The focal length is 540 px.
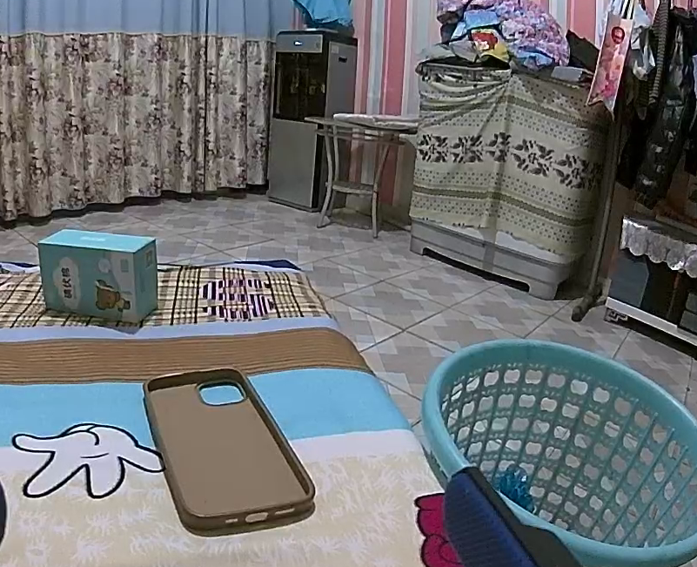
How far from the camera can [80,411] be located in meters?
0.32

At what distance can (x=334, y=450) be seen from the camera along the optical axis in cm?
32.5

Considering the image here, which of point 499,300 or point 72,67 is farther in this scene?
point 72,67

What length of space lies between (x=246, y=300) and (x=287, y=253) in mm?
1749

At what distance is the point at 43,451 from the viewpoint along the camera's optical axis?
273 mm

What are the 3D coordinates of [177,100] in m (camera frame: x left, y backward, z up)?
(0.892, -2.716, 1.016)

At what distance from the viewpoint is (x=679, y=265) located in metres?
1.77

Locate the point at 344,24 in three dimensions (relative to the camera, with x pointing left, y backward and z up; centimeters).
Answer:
(-3.9, -282.5, 146.7)

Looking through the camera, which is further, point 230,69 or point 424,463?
point 230,69

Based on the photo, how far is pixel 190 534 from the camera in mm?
238

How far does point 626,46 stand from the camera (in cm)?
163.0

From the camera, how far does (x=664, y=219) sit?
191.8 centimetres

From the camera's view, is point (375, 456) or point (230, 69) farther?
point (230, 69)

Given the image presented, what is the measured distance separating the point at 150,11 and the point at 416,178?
160.8 cm

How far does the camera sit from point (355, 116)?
7.900ft

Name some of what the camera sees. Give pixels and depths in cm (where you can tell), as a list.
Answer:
- turquoise basket (578, 449): 46.1 cm
- teal box (99, 275): 44.1 cm
- covered cabinet (508, 171): 208.2 cm
- brown phone case (227, 451): 30.4 cm
- water dispenser (312, 118)

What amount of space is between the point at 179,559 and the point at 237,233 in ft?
7.53

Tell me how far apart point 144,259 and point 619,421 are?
45.7cm
